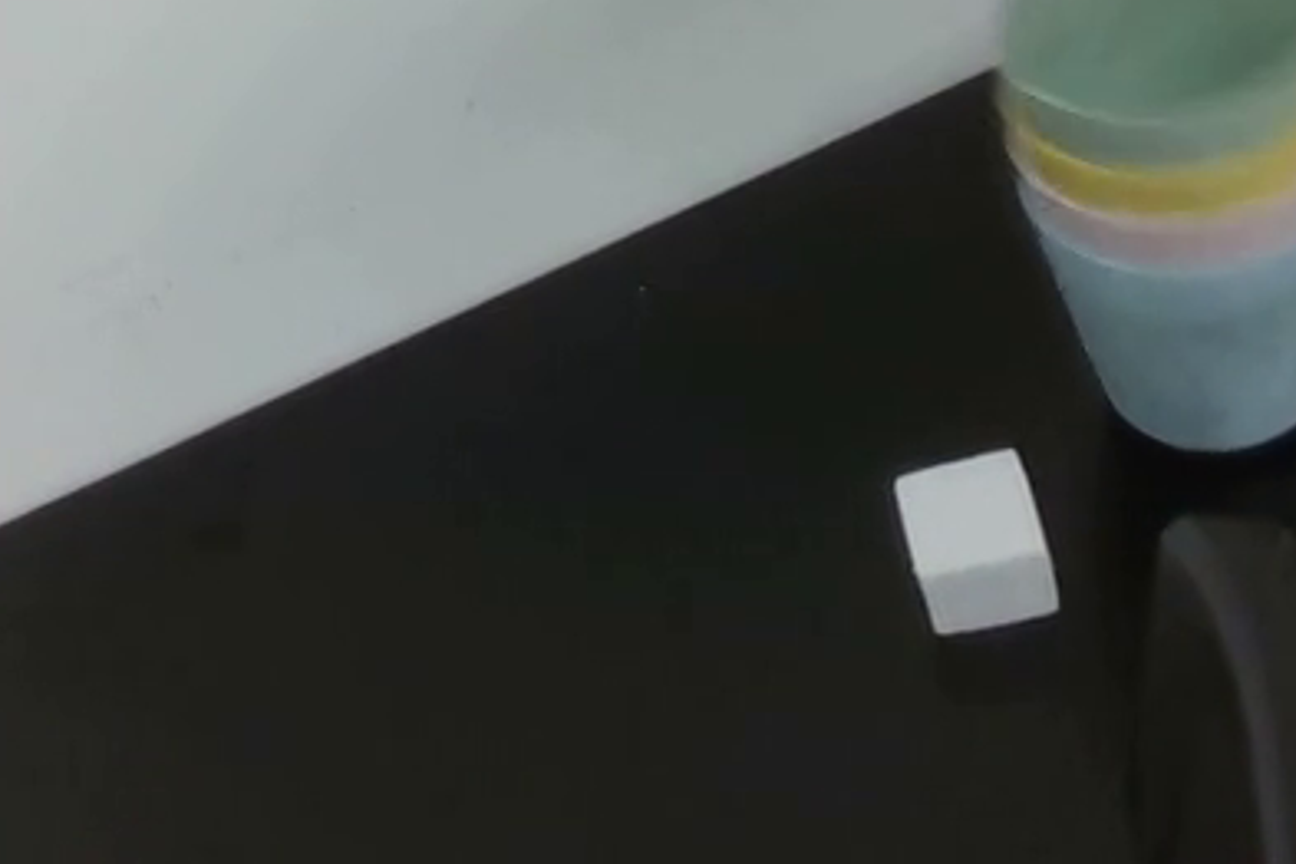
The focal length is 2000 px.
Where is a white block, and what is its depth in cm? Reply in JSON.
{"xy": [971, 519], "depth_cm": 53.5}
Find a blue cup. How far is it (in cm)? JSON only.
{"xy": [1211, 354], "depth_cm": 52.1}
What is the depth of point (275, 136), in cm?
63.9
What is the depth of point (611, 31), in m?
0.66
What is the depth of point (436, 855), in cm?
53.7
